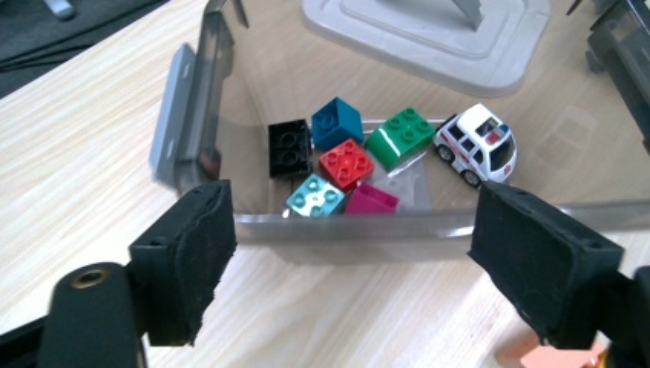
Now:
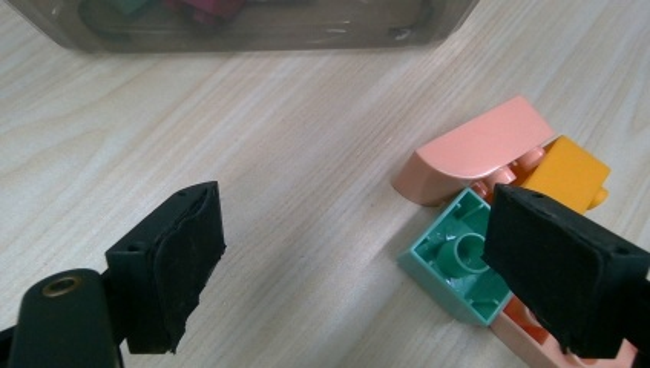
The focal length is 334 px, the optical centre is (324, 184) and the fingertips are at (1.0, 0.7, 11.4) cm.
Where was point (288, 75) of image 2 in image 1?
[421, 275]
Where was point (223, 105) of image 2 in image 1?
[382, 298]
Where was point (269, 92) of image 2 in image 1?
[410, 288]
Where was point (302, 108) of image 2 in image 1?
[432, 300]
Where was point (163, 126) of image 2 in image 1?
[348, 314]
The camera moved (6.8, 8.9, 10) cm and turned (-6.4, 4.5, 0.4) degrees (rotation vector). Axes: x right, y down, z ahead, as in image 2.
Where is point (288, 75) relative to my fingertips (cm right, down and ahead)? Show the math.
In image 1: (421, 275)
Lens distortion: small
Corrected for the turn = (421, 275) rotated by (6.4, -4.5, -0.4) degrees = (392, 234)
Parallax in y = 234 - 75 = 159 px
Pixels from centre = 234 - 184 = 50 px
Depth = (focal length * move down - pixels from centre * move ahead) / parallax = (334 * 8.9 - 50 * 10) / 159 = (2972.6 - 500) / 159 = 2472.6 / 159 = 15.6 cm
Right of the camera = (x - centre x) * depth / focal length = (288 - 324) * 15.6 / 334 = -1.7 cm
Down from the camera = (y - centre y) * depth / focal length = (75 - 184) * 15.6 / 334 = -5.1 cm
Offset = (right, down, depth) - fingertips = (-1.7, -5.1, 15.6) - (1.0, 0.7, 11.4) = (-2.7, -5.8, 4.2) cm
Between the fingers? no
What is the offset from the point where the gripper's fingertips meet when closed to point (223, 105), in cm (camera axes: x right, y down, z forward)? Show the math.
In image 1: (382, 298)
Lens distortion: small
Corrected for the turn = (382, 298) rotated by (6.4, -4.5, -0.4) degrees = (355, 256)
Parallax in y = 256 - 105 = 151 px
Pixels from centre = 256 - 184 = 72 px
Depth = (focal length * move down - pixels from centre * move ahead) / parallax = (334 * 8.9 - 72 * 10) / 151 = (2972.6 - 720) / 151 = 2252.6 / 151 = 14.9 cm
Right of the camera = (x - centre x) * depth / focal length = (223 - 324) * 14.9 / 334 = -4.5 cm
Down from the camera = (y - centre y) * depth / focal length = (105 - 184) * 14.9 / 334 = -3.5 cm
Offset = (right, down, depth) - fingertips = (-4.5, -3.5, 14.9) - (1.0, 0.7, 11.4) = (-5.5, -4.2, 3.5) cm
Between the fingers? no
